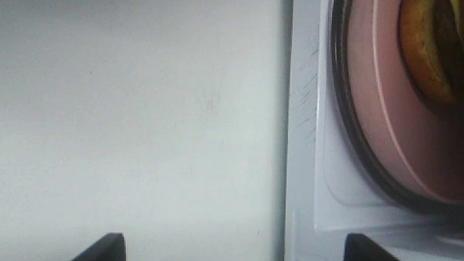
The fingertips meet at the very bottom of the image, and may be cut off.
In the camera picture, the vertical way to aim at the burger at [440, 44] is up.
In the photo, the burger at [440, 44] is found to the right of the gripper.
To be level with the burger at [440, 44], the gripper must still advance 17 centimeters.
